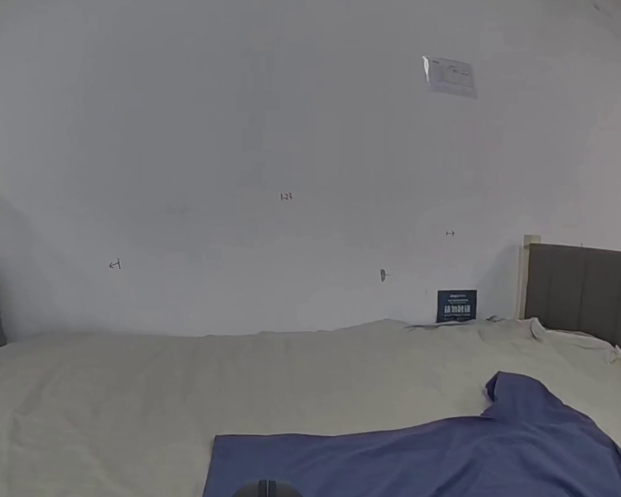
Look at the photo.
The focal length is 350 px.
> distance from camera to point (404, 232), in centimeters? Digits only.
127.9
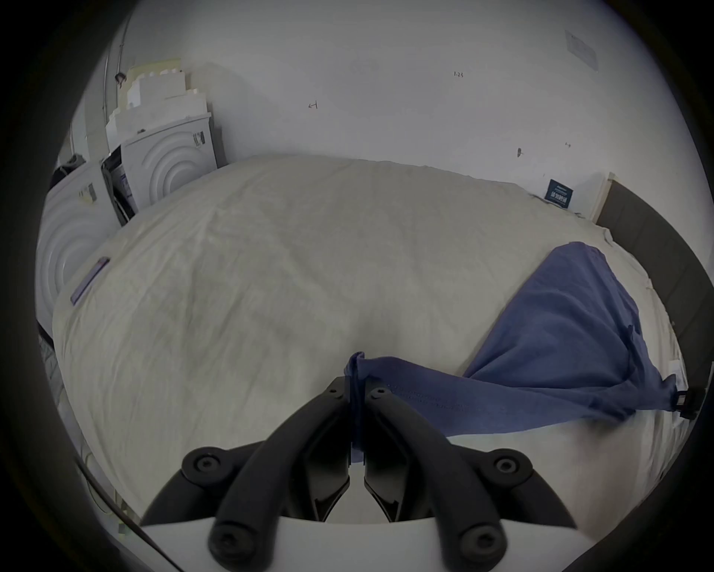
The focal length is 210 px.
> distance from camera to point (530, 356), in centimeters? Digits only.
16.5
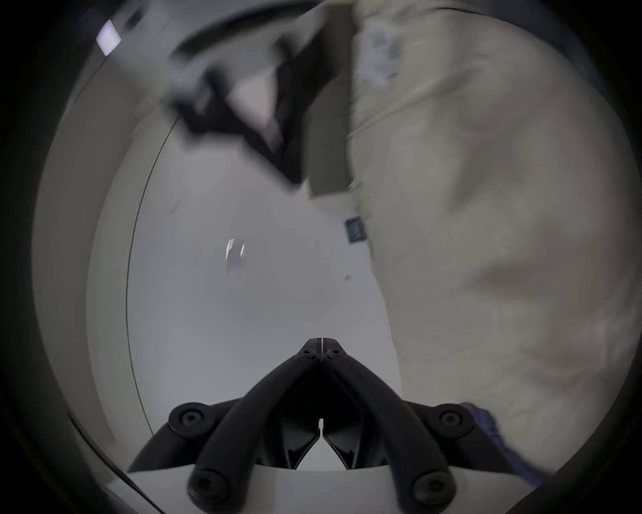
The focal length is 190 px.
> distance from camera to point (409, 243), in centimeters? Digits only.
47.6
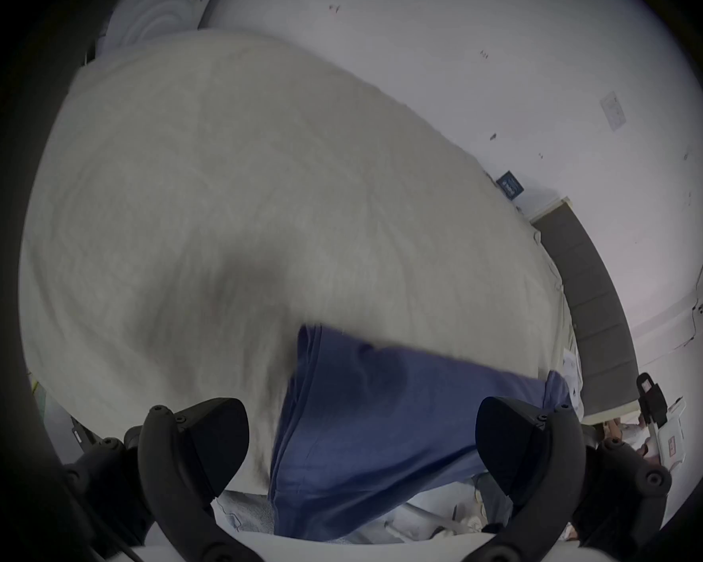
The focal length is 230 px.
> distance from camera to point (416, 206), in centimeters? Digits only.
32.6
